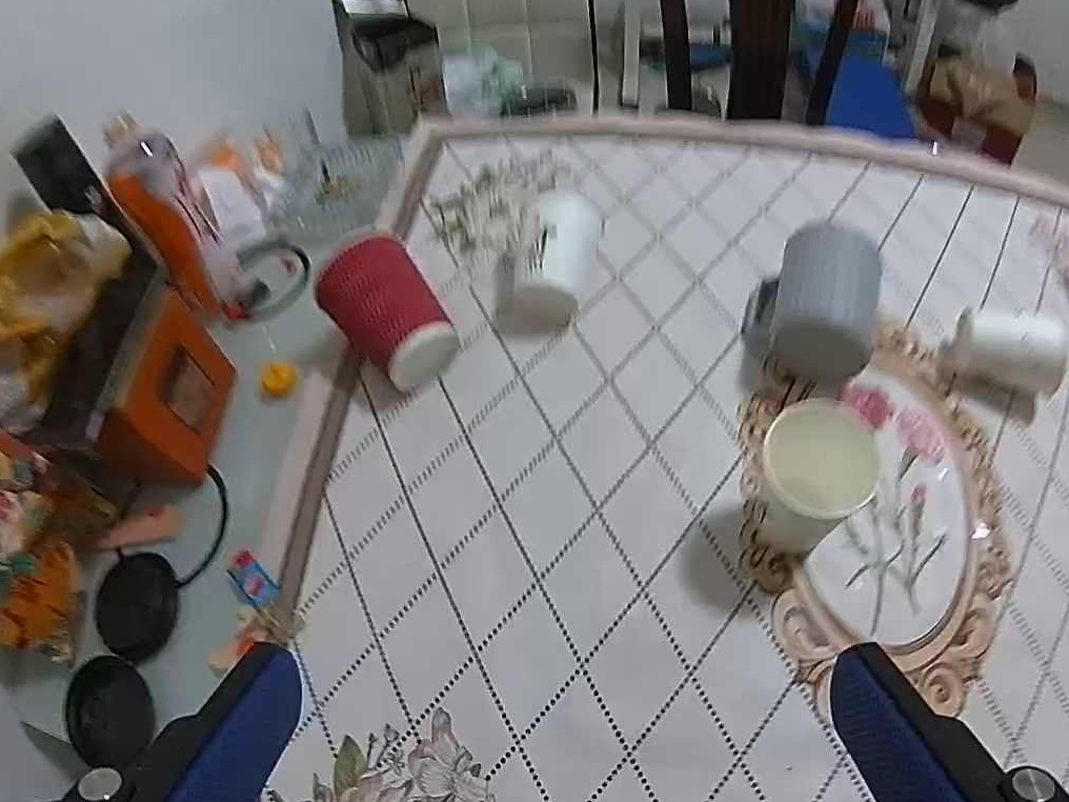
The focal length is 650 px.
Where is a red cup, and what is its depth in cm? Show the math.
Pixel: (388, 306)
Opposite edges: (346, 339), (429, 287)
Apparent span = sqrt((429 - 346)^2 + (339 - 287)^2) = 98 px
Physical span ≈ 7.4 cm
Depth = focal length * physical span / apparent span = 650 * 7.4 / 98 = 49.1 cm
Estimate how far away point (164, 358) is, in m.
0.412
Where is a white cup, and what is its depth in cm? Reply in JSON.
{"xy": [1014, 346], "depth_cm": 41.4}
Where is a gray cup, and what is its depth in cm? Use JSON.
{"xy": [824, 298], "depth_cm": 41.4}
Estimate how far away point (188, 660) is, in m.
0.400
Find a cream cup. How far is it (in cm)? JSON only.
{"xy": [815, 469], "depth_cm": 36.0}
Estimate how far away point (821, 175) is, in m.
0.589
